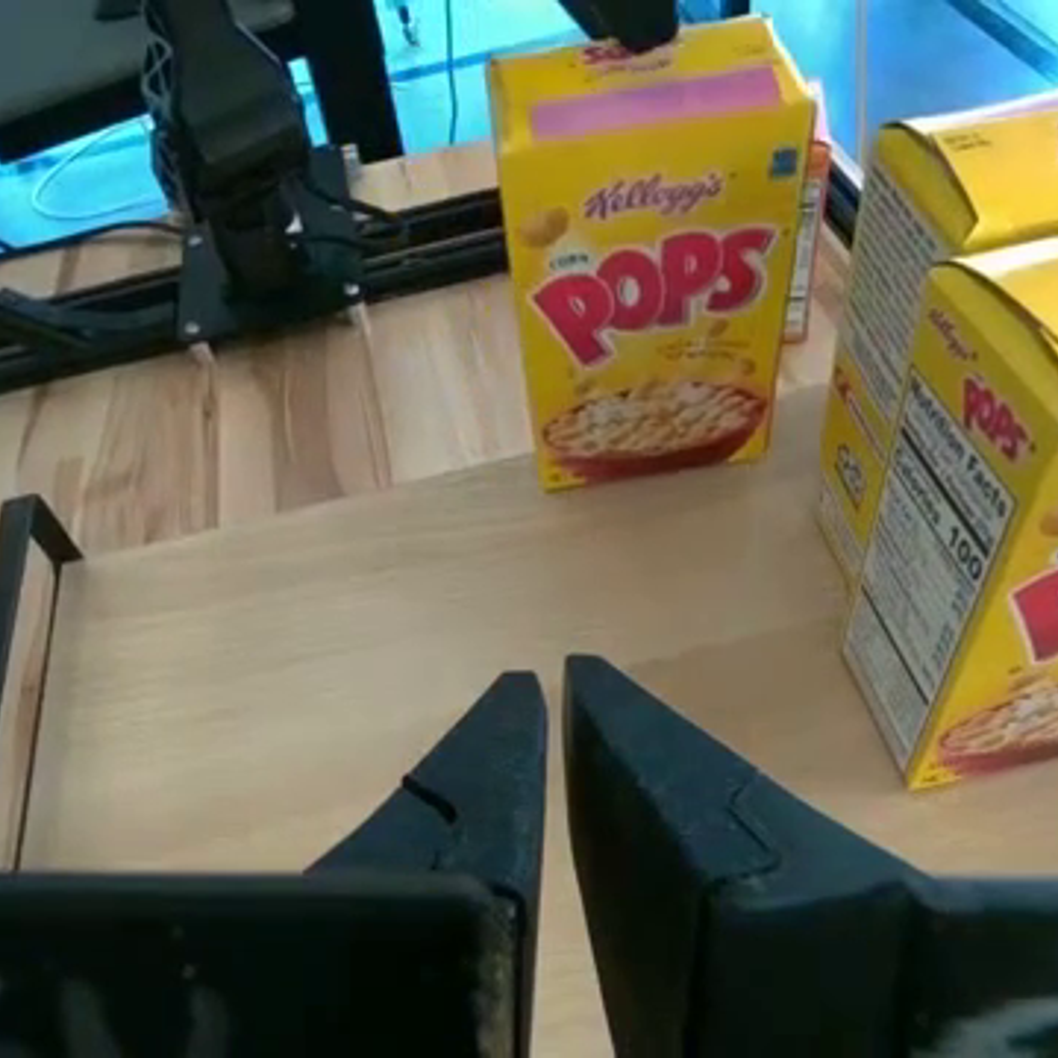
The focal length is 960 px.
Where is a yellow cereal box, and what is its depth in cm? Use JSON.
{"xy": [650, 142], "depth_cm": 21.6}
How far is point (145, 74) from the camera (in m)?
0.524
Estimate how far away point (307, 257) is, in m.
0.630
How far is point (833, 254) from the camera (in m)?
0.598
